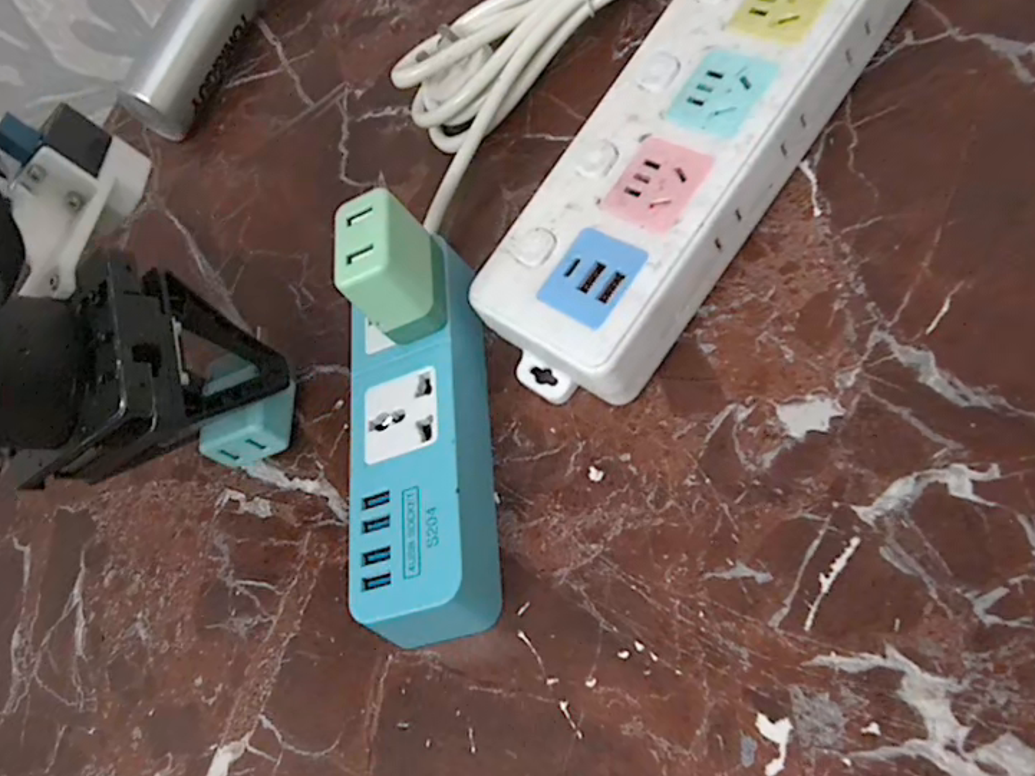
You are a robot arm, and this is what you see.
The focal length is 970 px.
If the white strip at <781, 43> were pushed directly away from the blue strip at <415, 492>, would it move to the left or right in the image?
right

To nest the blue strip at <415, 492> onto the white strip at <781, 43>, which horizontal direction must the blue strip at <415, 492> move as the camera sees it: right or left?
right

